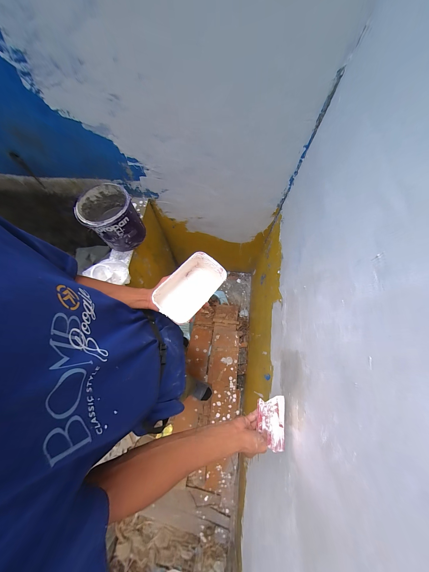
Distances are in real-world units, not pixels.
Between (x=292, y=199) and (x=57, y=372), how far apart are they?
2.934 feet

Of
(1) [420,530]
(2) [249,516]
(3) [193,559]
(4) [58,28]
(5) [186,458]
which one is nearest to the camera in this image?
(1) [420,530]

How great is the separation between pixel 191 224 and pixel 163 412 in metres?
0.865

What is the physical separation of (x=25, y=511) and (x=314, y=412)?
18.48 inches

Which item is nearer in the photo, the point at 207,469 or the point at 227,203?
the point at 227,203

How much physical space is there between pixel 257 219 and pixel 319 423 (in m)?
0.841

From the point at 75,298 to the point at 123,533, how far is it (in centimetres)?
160.0

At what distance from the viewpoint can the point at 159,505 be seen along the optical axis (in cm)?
109.1

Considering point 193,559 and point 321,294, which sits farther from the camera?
point 193,559

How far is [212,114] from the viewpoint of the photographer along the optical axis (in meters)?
0.590

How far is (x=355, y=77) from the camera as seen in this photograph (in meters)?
0.463

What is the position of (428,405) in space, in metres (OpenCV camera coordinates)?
(0.229, 0.128, 0.199)

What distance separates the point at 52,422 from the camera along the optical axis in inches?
7.65

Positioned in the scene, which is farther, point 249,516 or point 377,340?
point 249,516

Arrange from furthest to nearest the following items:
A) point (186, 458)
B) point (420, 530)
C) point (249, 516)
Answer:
point (249, 516)
point (186, 458)
point (420, 530)

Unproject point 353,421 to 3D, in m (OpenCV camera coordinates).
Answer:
(0.225, 0.219, 0.302)

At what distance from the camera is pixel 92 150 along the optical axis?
67.8cm

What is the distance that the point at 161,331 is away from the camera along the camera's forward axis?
545mm

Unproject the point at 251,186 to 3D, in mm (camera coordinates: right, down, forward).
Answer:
(163, -438, 820)

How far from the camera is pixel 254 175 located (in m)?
0.775

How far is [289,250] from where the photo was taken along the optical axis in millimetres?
797

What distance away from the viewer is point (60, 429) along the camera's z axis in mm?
200

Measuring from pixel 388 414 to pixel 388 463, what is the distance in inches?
2.25
